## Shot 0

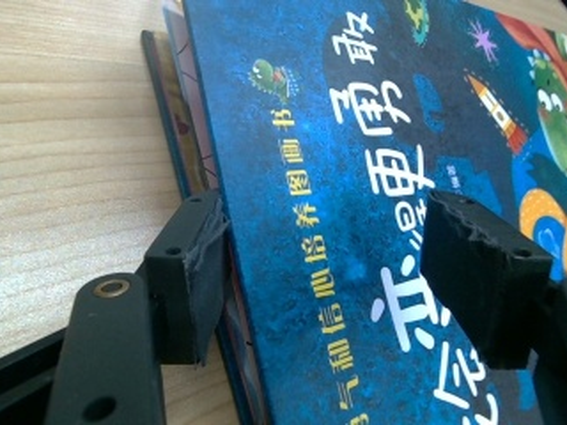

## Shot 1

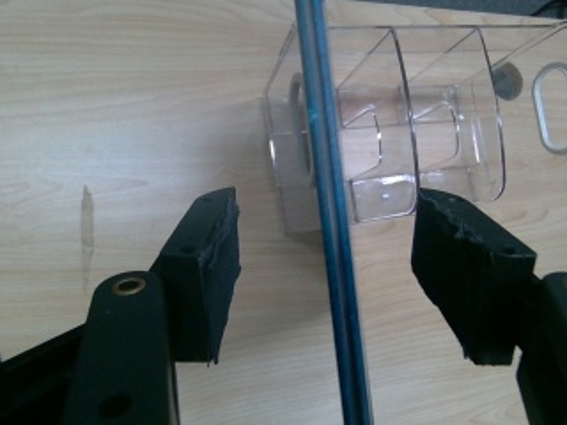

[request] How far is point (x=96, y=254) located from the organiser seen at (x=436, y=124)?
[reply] 37.8 centimeters
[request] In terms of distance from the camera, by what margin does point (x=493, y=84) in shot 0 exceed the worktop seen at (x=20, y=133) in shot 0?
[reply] 6.6 centimeters
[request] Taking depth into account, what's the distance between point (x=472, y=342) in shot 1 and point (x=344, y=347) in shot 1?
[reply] 2.8 centimeters
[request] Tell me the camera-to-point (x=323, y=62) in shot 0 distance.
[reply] 11.5 centimeters
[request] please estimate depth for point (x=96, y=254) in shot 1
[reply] 34.2 centimeters
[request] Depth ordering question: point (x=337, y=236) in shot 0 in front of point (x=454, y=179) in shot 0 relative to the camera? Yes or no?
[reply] yes
